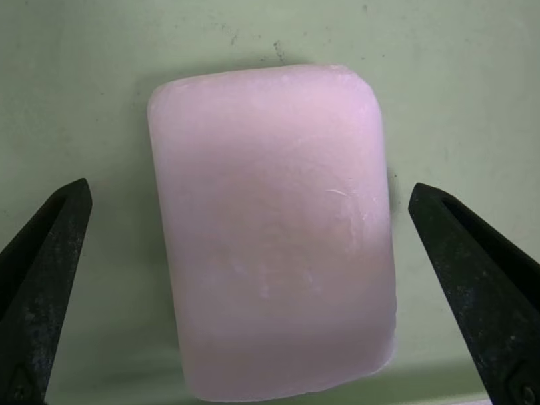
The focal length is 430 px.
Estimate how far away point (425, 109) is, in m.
0.137
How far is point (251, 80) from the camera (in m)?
0.106
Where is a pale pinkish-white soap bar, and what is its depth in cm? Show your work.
Pixel: (268, 150)
Endpoints: (258, 69), (301, 393)
Span in pixels = √((301 − 258)² + (393 − 69)²) = 327 px
Actual span ≈ 8.5 cm
Distance = focal length × actual span ÷ span in pixels = 430 × 8.5 ÷ 327 = 11.2 cm
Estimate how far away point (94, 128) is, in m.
0.128
